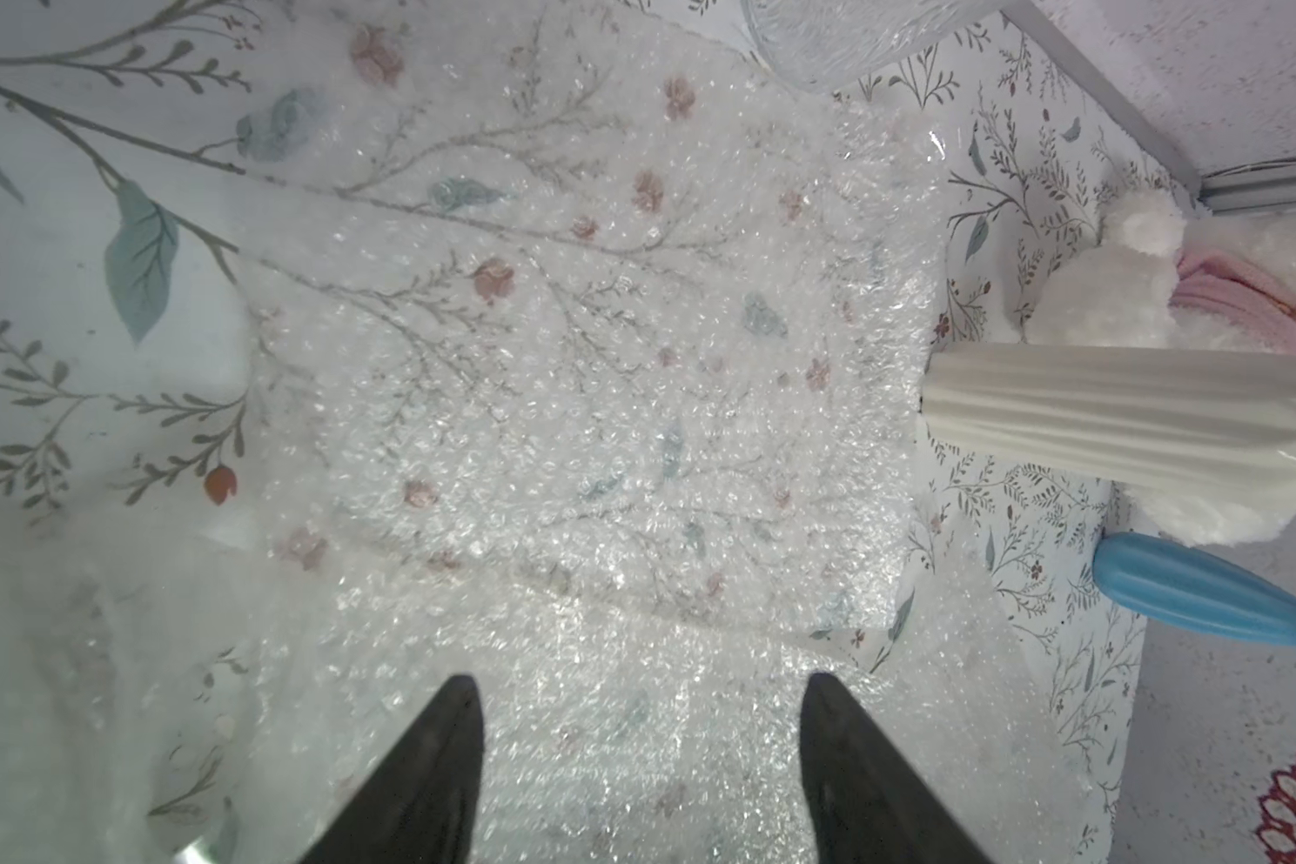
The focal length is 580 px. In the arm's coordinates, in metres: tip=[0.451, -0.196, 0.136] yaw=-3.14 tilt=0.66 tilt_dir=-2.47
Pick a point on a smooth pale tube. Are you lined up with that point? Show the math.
Smooth pale tube: pixel (1262, 430)
Going straight down, the gripper lands at: (463, 503)
Error right in the picture ≈ 0.266 m
Error up in the picture ≈ 0.019 m
Picture right, in the arm's axes = (cos(yaw), sin(yaw)) = (cos(-3.14), sin(-3.14)) = (-1.000, -0.002)
Picture up, in the arm's axes = (-sin(yaw), cos(yaw)) = (0.002, -1.000)
Move = error right * picture right + error up * picture up = 0.266 * (-1.000, -0.002) + 0.019 * (0.002, -1.000) = (-0.266, -0.020) m
Goal = tip + move = (0.451, -0.196) + (-0.266, -0.020) = (0.185, -0.216) m
Distance to move = sqrt((-0.266)^2 + (-0.020)^2) = 0.267 m
Lined up (within 0.02 m)? 0.267 >= 0.02, so no
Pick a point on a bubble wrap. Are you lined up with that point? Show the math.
Bubble wrap: pixel (589, 281)
Going straight down, the gripper lands at: (463, 503)
Error right in the picture ≈ 0.048 m
Error up in the picture ≈ 0.073 m
Picture right, in the arm's axes = (cos(yaw), sin(yaw)) = (cos(-3.14), sin(-3.14)) = (-1.000, -0.002)
Picture up, in the arm's axes = (-sin(yaw), cos(yaw)) = (0.002, -1.000)
Move = error right * picture right + error up * picture up = 0.048 * (-1.000, -0.002) + 0.073 * (0.002, -1.000) = (-0.048, -0.073) m
Goal = tip + move = (0.451, -0.196) + (-0.048, -0.073) = (0.403, -0.269) m
Distance to move = sqrt((-0.048)^2 + (-0.073)^2) = 0.087 m
Lined up (within 0.02 m)? 0.087 >= 0.02, so no
